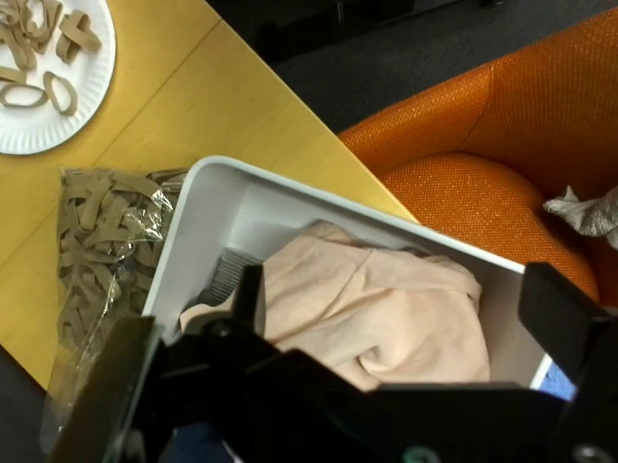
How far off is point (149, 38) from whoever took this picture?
roughly 0.493m
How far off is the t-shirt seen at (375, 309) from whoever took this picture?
roughly 0.404m
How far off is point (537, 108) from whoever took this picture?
roughly 0.564m
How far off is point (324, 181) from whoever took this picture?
roughly 0.498m
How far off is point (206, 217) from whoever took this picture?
roughly 0.412m
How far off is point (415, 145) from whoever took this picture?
roughly 0.643m
